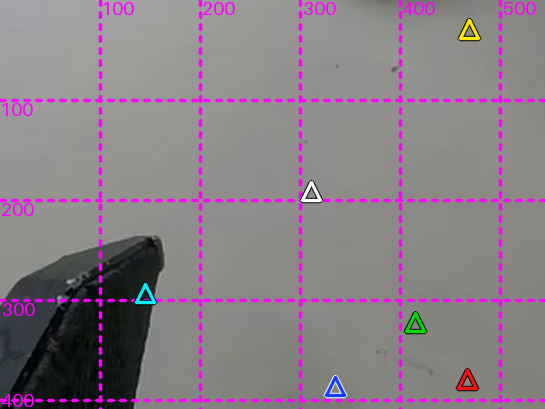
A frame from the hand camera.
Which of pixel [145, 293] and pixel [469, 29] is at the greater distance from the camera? pixel [469, 29]
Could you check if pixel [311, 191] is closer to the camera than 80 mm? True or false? False.
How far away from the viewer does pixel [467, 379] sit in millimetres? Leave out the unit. 148
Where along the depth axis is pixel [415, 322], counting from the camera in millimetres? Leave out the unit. 154
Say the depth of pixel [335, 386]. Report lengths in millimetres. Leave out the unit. 138
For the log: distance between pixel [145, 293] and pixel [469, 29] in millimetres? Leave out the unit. 170
